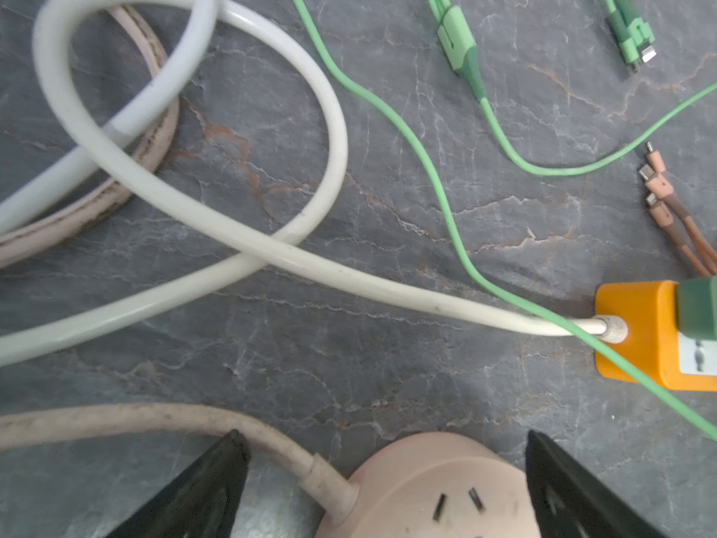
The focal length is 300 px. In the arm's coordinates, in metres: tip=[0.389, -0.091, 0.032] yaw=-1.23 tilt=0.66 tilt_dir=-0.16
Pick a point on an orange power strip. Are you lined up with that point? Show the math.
Orange power strip: at (686, 365)
Spot straight below the gripper: (358, 416)
Error right in the picture ≈ 0.156 m
Error up in the picture ≈ 0.014 m
Picture right, in the arm's axes = (cos(yaw), sin(yaw)) = (cos(-1.23), sin(-1.23)) = (0.334, -0.942)
Picture up, in the arm's axes = (-sin(yaw), cos(yaw)) = (0.942, 0.334)
Move = error right × picture right + error up × picture up = 0.156 × (0.334, -0.942) + 0.014 × (0.942, 0.334) = (0.065, -0.142) m
Target = tip + move = (0.389, -0.091) + (0.065, -0.142) = (0.454, -0.233) m
Distance to move = √(0.065² + (-0.142)²) = 0.156 m
Lined up (within 0.02 m)? 0.156 ≥ 0.02, so no
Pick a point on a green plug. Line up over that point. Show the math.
Green plug: at (632, 32)
Spot straight below the gripper: (358, 416)
Error right in the picture ≈ 0.177 m
Error up in the picture ≈ 0.203 m
Picture right, in the arm's axes = (cos(yaw), sin(yaw)) = (cos(-1.23), sin(-1.23)) = (0.334, -0.942)
Picture up, in the arm's axes = (-sin(yaw), cos(yaw)) = (0.942, 0.334)
Move = error right × picture right + error up × picture up = 0.177 × (0.334, -0.942) + 0.203 × (0.942, 0.334) = (0.250, -0.099) m
Target = tip + move = (0.389, -0.091) + (0.250, -0.099) = (0.639, -0.190) m
Distance to move = √(0.250² + (-0.099)²) = 0.269 m
Lined up before the move (within 0.02 m)? 0.269 ≥ 0.02, so no
